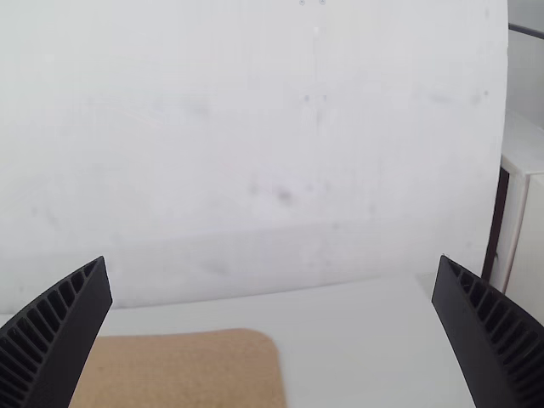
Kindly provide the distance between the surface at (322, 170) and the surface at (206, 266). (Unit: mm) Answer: About 255mm.
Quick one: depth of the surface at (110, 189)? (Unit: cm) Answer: About 70.1cm.
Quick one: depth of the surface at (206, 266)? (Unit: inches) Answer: About 31.2in.
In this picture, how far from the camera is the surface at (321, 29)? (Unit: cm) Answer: About 63.0cm.
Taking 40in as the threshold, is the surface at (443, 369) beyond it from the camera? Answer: No.
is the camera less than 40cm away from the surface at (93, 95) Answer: No.
